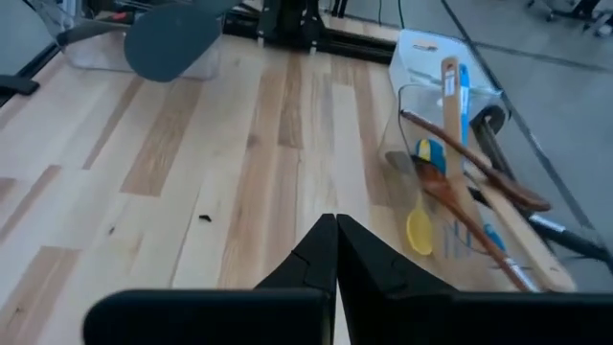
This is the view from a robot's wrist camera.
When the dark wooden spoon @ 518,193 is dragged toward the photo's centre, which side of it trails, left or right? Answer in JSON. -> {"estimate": "right"}
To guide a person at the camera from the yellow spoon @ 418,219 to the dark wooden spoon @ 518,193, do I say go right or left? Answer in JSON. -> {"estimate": "right"}
